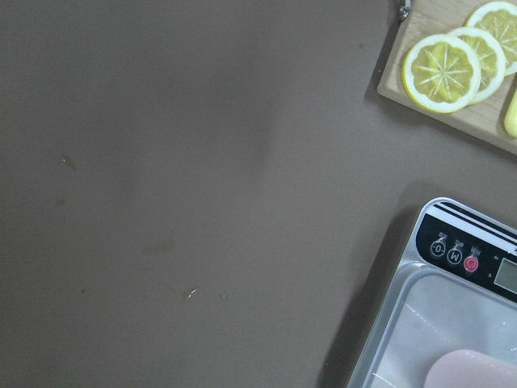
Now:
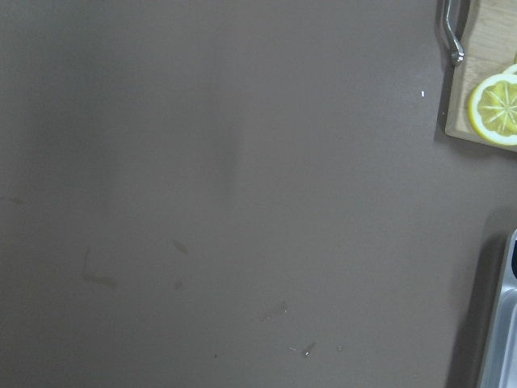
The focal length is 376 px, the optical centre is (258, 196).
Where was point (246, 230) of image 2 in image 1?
[143, 157]
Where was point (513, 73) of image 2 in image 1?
[457, 36]
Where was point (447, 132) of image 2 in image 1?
[378, 91]
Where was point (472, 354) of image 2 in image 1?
[362, 326]
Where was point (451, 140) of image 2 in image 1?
[381, 100]
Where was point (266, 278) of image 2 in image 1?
[157, 211]
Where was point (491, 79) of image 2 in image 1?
[432, 38]
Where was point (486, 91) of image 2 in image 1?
[424, 51]
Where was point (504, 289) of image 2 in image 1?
[402, 262]
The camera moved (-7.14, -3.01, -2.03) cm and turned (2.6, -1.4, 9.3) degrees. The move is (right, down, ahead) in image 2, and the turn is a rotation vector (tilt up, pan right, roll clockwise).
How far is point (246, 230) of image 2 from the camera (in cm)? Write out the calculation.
In image 1: (143, 157)
Lens distortion: small
Corrected for the turn = (143, 157) rotated by (-2.6, 1.4, -9.3) degrees = (150, 192)
Disparity in x = 150 − 246 = -96 px
Pixels from centre = 150 − 258 = -108 px
Depth = (focal length × move right − pixels from centre × move ahead) / disparity = (376 × (-7.14) − (-108) × (-2.03)) / (-96) = (-2684.64 − 219.24) / (-96) = -2903.88 / (-96) = 30.2 cm
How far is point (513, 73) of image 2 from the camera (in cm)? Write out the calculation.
In image 1: (457, 36)
Lens distortion: small
Corrected for the turn = (457, 36) rotated by (-2.6, 1.4, -9.3) degrees = (438, 24)
Disparity in x = 438 − 513 = -75 px
Pixels from centre = 438 − 258 = 180 px
Depth = (focal length × move right − pixels from centre × move ahead) / disparity = (376 × (-7.14) − 180 × (-2.03)) / (-75) = (-2684.64 − (-365.4)) / (-75) = -2319.24 / (-75) = 30.9 cm
